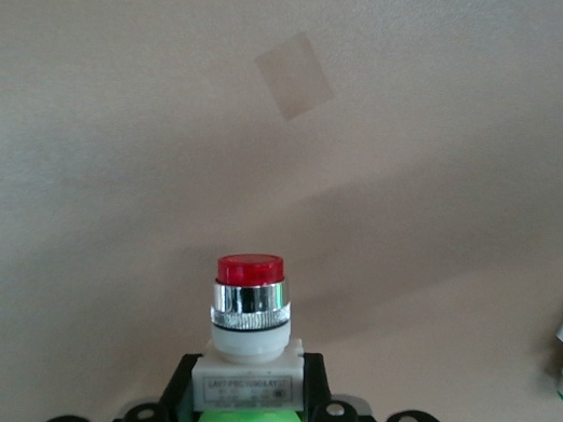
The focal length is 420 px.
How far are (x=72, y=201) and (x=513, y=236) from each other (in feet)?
0.698

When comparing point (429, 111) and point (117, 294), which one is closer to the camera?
point (429, 111)

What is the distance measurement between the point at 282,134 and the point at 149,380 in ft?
0.497

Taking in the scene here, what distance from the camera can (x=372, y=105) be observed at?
185 millimetres

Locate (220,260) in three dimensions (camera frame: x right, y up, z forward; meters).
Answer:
(-0.022, -0.019, 0.155)

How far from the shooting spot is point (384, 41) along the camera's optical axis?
0.581 ft

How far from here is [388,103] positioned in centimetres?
18.5

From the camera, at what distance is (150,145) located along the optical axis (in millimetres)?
188

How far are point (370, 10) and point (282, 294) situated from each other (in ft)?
0.395

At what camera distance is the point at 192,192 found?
19.5 centimetres

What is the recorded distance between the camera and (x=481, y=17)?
17.5 centimetres

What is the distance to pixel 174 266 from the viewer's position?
8.10 inches

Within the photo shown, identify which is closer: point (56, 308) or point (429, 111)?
point (429, 111)

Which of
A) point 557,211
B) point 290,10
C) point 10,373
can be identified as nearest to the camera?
point 290,10

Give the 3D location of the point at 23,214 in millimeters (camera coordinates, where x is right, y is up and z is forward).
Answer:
(-122, -2, 196)

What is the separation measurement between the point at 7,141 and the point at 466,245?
22.0 cm

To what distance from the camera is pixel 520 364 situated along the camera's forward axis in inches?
8.99

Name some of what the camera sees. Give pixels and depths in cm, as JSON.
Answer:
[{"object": "red button", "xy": [249, 313], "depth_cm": 14.4}]
